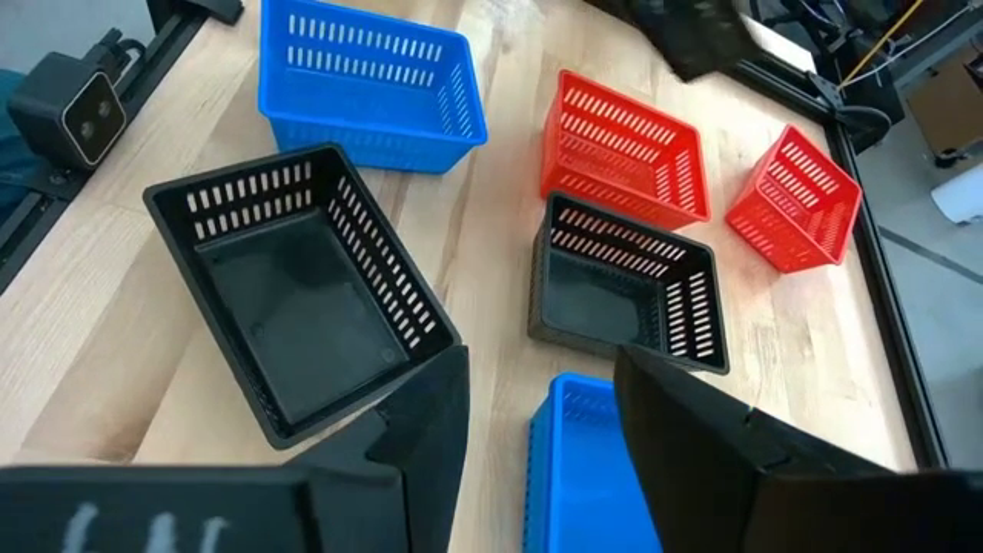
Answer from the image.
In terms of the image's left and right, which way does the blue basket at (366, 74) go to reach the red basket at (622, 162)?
Right.

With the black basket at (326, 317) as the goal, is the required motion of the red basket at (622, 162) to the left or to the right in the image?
Left.

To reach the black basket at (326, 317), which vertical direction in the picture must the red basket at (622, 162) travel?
Down.

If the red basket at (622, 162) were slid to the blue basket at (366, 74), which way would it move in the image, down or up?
Up.

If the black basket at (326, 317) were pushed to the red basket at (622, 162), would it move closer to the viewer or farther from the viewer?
Farther.

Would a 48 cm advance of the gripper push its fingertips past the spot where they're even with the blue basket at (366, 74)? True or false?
True.

